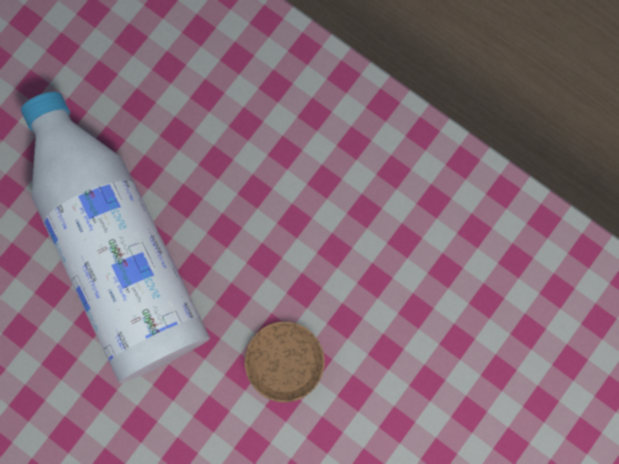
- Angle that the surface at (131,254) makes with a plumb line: 65 degrees
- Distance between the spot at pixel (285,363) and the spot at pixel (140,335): 0.11 metres
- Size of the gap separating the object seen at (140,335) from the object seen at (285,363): 0.03 metres
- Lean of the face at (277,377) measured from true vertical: 90 degrees
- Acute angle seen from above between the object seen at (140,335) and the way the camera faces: 25 degrees
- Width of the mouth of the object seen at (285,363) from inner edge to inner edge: 0.05 metres
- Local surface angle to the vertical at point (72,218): 73 degrees
